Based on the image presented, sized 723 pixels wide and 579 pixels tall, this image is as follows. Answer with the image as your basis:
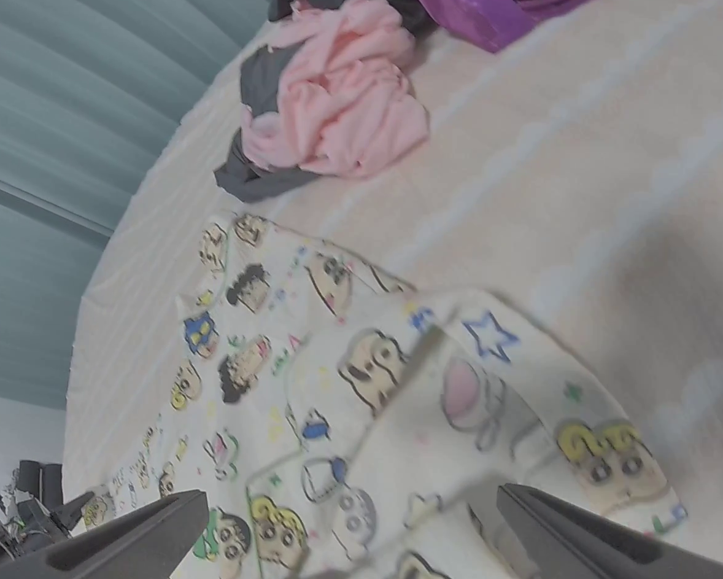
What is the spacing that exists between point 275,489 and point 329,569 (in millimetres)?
60

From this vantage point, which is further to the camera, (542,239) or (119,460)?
(119,460)

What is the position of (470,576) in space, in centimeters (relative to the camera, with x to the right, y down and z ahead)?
(4.0, 9.7, 8.0)

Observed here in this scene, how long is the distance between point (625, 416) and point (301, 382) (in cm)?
16.1

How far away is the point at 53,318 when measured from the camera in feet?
4.32

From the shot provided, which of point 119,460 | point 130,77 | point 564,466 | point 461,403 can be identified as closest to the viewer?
point 564,466

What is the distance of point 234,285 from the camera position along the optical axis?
0.916 feet

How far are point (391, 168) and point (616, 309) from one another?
6.96 inches

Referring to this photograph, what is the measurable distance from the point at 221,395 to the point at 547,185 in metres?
0.28

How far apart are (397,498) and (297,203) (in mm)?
253

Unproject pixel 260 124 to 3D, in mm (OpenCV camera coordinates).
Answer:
(-94, -160, 285)

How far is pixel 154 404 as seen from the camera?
1.102 feet

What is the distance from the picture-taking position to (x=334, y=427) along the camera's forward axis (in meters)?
0.17

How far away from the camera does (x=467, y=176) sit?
0.642 ft

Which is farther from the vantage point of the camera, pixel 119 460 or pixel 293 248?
pixel 119 460

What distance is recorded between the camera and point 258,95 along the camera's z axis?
0.968 feet

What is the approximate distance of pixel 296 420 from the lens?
18.0 centimetres

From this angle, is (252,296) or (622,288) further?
(252,296)

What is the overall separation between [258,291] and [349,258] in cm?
10.2

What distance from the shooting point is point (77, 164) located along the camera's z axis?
1028 millimetres

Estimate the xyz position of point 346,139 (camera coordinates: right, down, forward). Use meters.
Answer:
(-0.010, -0.111, 0.228)

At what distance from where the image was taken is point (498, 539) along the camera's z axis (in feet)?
0.36

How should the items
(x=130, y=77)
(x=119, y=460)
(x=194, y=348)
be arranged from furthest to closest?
(x=130, y=77)
(x=119, y=460)
(x=194, y=348)
